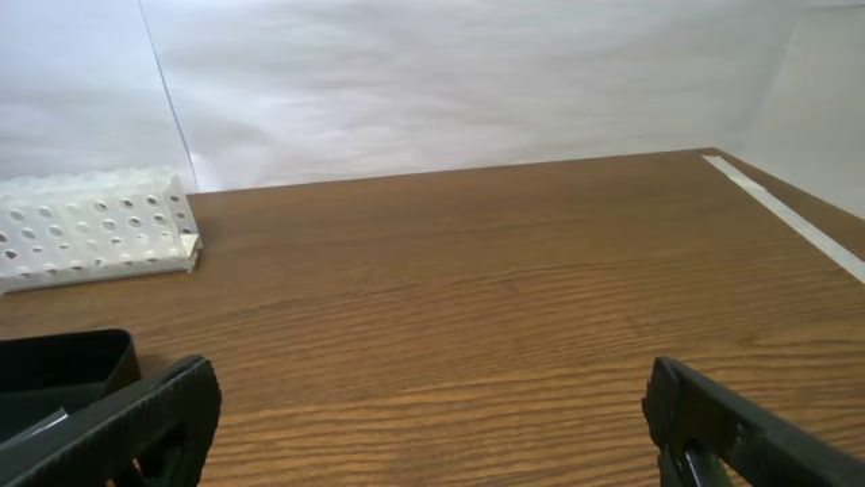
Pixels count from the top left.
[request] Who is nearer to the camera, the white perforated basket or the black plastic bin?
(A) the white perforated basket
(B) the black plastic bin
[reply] (B) the black plastic bin
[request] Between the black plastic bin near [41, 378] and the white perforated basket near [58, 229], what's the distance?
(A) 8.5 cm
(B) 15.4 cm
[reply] (B) 15.4 cm
